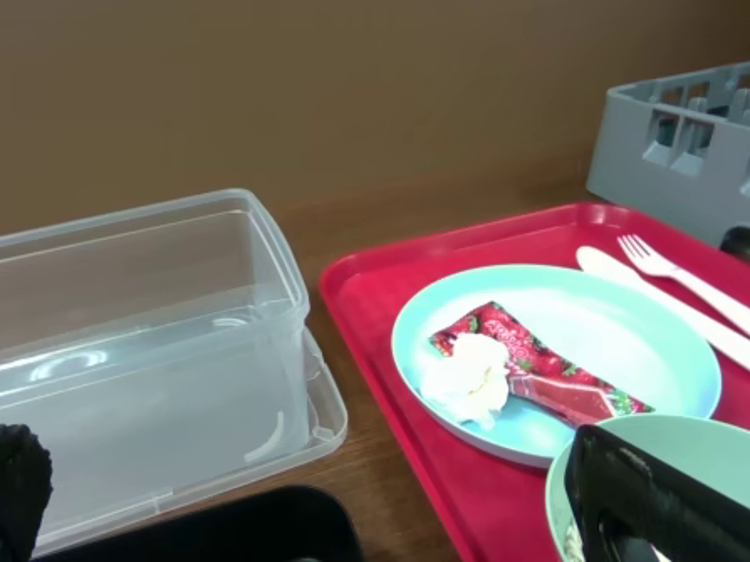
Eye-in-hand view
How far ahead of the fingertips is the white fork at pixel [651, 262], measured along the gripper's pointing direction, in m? 0.309m
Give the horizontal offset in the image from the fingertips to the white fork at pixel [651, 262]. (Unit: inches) right by 10.6in
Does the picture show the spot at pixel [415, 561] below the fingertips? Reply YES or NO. YES
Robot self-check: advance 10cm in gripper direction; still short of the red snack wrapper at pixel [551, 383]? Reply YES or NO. YES
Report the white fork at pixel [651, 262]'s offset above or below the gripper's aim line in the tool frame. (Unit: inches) down by 4.5in
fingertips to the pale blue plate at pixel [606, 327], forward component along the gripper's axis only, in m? 0.241m
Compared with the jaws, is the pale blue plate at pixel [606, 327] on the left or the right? right
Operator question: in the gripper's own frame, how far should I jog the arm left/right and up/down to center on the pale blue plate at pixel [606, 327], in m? right by 0.203m, then down by 0.131m
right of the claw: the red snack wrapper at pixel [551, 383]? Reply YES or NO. YES
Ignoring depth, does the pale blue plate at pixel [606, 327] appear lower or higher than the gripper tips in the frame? higher
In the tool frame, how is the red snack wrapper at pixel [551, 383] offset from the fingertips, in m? right by 0.143m, then down by 0.133m, then forward by 0.185m
